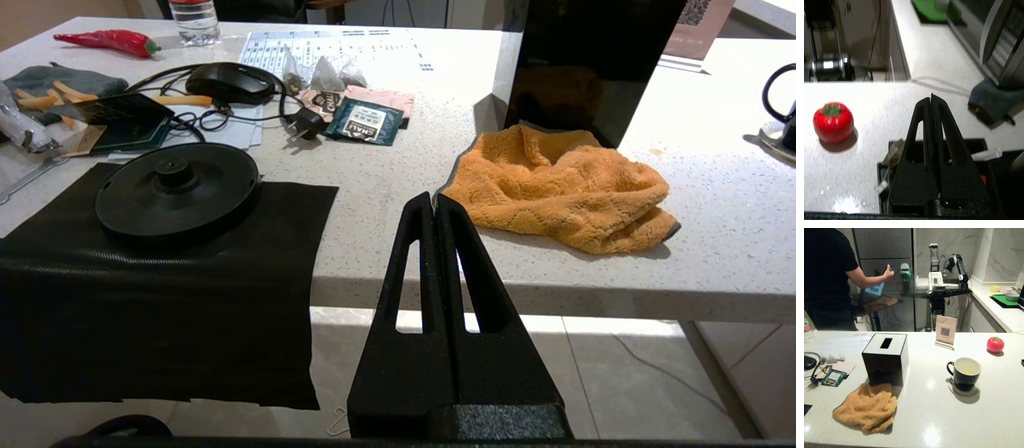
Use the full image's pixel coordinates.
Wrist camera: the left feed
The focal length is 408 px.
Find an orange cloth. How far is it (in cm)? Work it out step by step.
Pixel: (559, 180)
Endpoints: (458, 160), (670, 213)
Apparent size = √((670 − 458)² + (213 − 160)²) = 219 px
Physical size ≈ 18.7 cm
Distance = focal length × physical size / apparent size = 408 × 18.7 / 219 = 34.8 cm
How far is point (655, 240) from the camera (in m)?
0.32
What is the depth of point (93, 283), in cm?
29.9
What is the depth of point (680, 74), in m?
0.61
